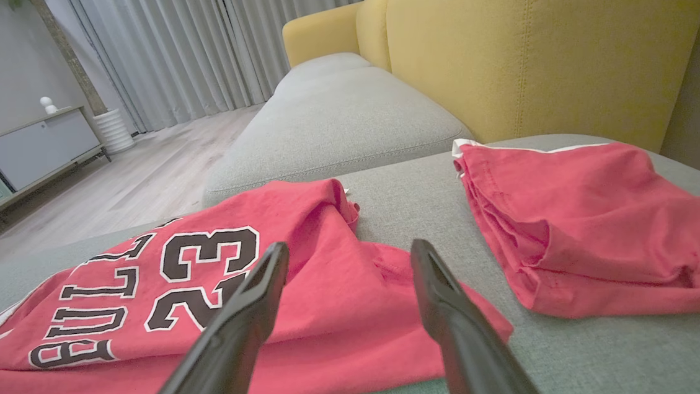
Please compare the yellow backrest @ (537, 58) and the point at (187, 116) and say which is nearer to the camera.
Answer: The yellow backrest @ (537, 58) is closer.
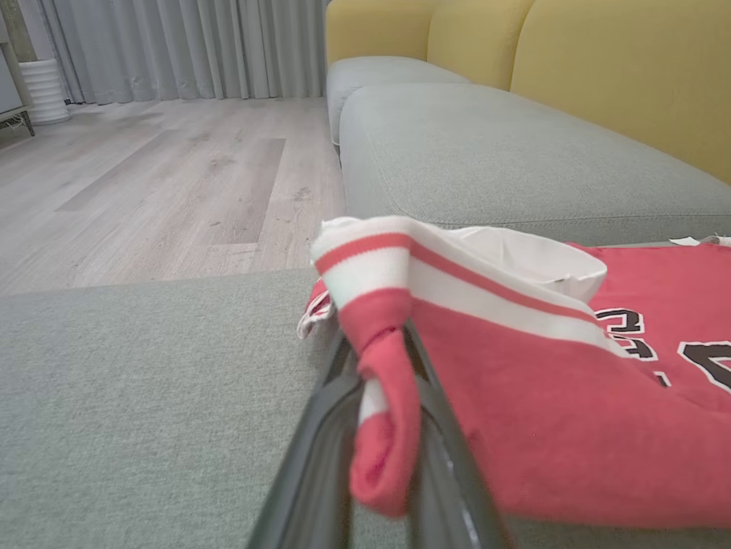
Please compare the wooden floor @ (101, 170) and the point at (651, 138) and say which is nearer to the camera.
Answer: The point at (651, 138) is closer.
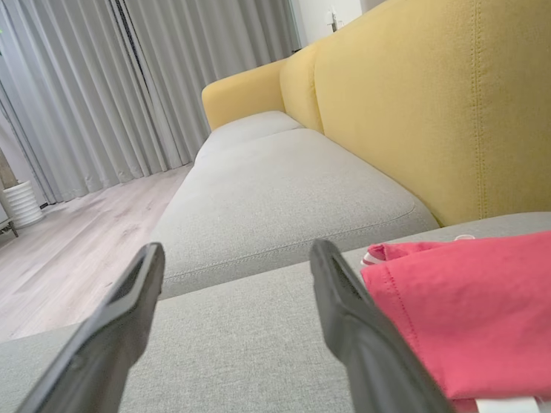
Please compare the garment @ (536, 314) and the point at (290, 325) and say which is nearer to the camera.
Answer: The garment @ (536, 314) is closer.
